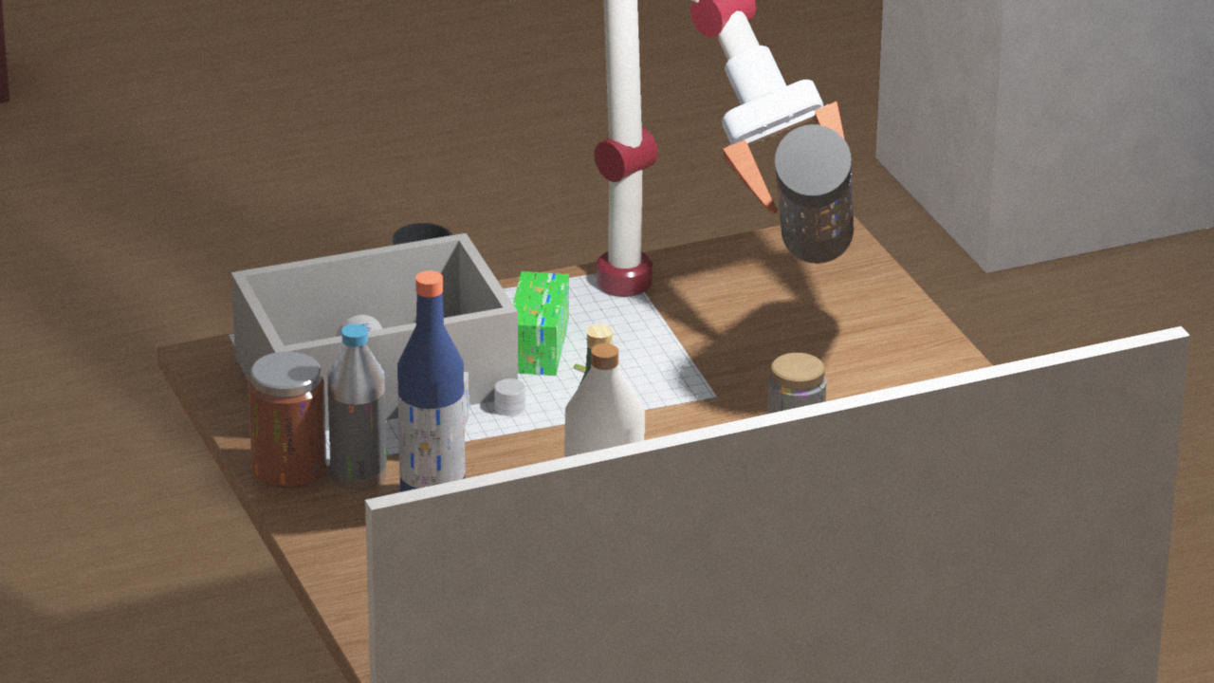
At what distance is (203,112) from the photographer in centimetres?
732.9

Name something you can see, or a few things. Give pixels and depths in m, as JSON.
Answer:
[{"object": "box", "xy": [542, 321], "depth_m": 5.036}, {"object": "bottle", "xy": [357, 414], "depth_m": 4.786}]

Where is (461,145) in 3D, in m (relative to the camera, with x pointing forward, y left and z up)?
(7.232, 0.254, 0.342)

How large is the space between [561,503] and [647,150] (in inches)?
34.03

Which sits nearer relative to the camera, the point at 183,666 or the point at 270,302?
the point at 270,302

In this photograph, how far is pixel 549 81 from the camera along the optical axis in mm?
7443

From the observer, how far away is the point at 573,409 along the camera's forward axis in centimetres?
453.8

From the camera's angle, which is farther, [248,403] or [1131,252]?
[1131,252]

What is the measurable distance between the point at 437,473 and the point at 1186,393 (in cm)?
210.7

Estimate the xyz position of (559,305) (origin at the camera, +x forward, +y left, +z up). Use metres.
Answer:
(5.068, 0.059, 0.044)

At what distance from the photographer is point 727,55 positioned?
16.392 ft

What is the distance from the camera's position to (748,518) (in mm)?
4497

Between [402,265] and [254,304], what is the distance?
0.220 m

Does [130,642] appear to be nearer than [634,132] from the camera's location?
No

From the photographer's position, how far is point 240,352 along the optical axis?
16.601 feet

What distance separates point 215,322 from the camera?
22.018ft

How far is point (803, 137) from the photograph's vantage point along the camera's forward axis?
4796 millimetres

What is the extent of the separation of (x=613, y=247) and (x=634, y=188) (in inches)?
3.56
